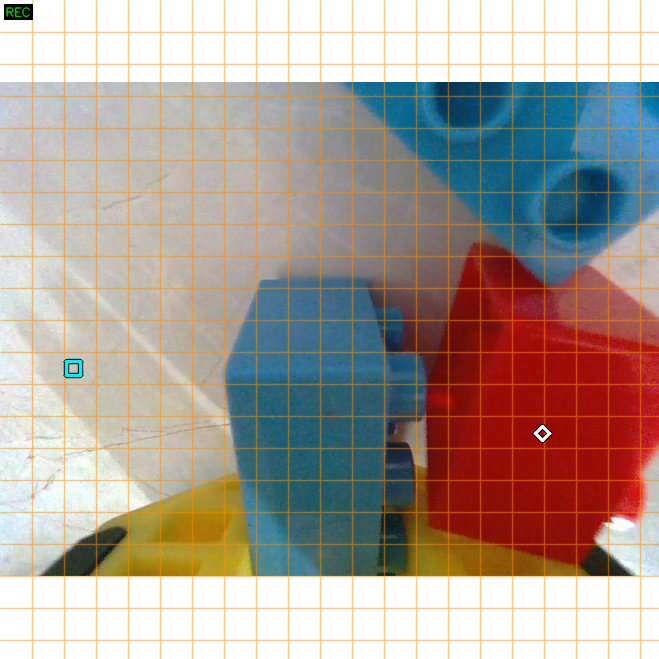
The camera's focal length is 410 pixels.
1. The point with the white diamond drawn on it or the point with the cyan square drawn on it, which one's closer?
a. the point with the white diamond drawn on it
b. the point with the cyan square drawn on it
a
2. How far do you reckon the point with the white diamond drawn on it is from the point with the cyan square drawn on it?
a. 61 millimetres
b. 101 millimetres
b
